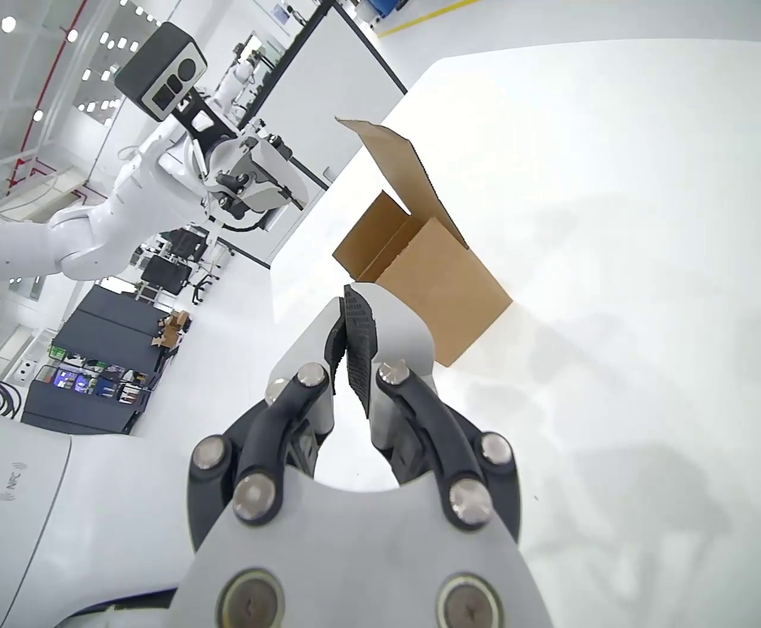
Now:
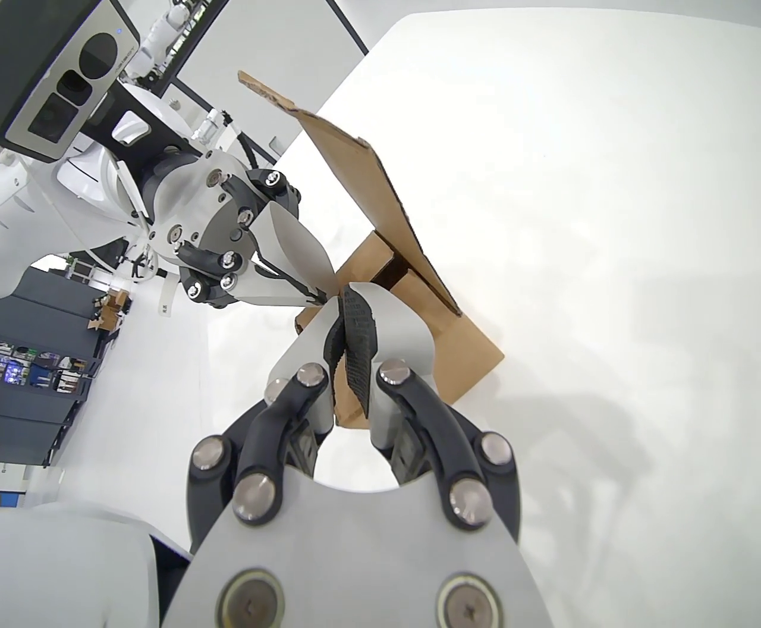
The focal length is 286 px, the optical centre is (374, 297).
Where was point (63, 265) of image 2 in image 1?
[133, 288]
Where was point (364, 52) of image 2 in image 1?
[403, 92]
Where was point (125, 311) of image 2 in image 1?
[184, 330]
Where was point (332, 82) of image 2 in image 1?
[376, 119]
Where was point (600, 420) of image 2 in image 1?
[577, 323]
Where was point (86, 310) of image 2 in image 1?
[151, 329]
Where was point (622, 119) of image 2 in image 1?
[598, 120]
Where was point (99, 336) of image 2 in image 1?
[160, 353]
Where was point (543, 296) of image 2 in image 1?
[537, 249]
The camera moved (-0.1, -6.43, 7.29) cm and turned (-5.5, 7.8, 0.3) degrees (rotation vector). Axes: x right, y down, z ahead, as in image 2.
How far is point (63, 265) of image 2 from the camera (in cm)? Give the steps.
In image 1: (133, 288)
Lens distortion: too large to triangulate
Estimated depth ~ 430.1 cm
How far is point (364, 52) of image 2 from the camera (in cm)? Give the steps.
In image 1: (403, 92)
Lens distortion: too large to triangulate
Estimated depth ~ 71.9 cm
